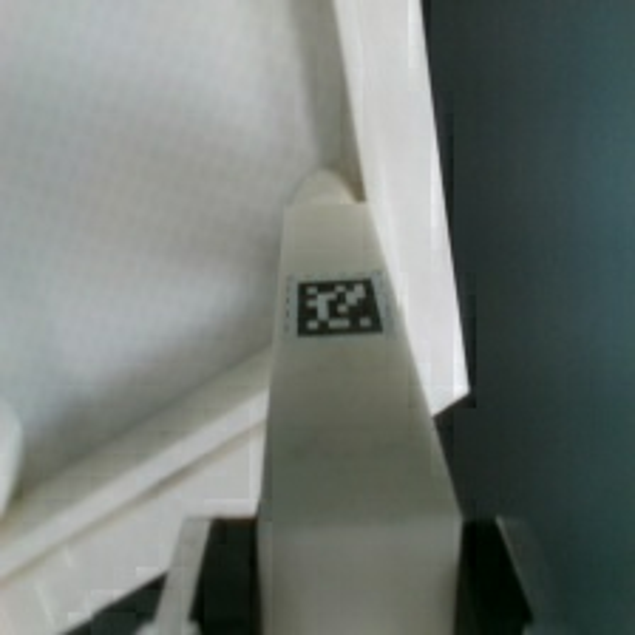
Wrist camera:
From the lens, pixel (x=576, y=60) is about 18.8 cm away.
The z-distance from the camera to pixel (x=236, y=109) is 18.3 cm.
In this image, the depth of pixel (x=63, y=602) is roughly 19.4 cm.
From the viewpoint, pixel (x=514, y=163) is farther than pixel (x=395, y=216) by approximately 2.7 cm.
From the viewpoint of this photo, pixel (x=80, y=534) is 18.9 cm away.
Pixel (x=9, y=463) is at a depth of 19.8 cm.
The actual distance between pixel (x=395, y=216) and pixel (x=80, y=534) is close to 15.0 cm.
